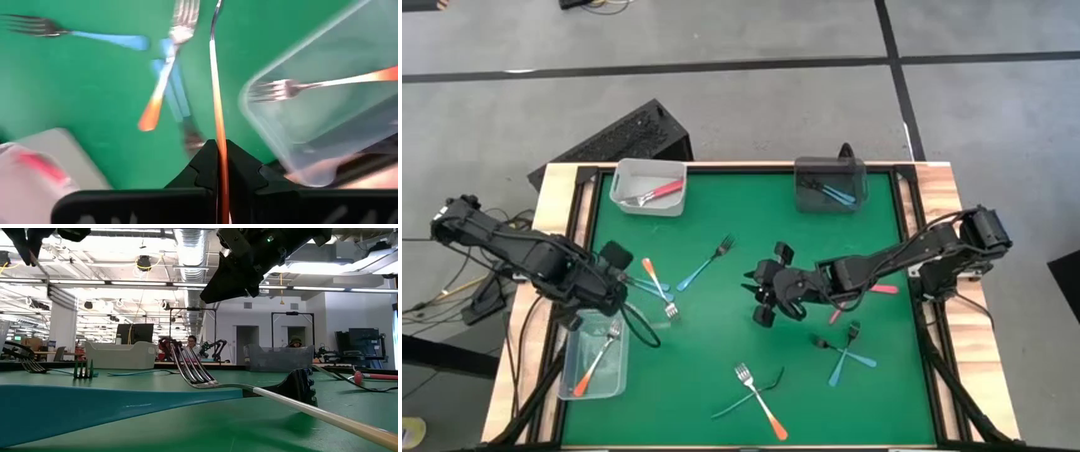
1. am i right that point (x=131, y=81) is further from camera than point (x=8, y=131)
no
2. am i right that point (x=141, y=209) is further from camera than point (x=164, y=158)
no
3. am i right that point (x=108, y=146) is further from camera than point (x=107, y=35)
yes
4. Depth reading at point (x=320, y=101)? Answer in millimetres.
approx. 266 mm
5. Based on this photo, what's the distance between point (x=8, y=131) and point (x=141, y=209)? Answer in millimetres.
approx. 475 mm
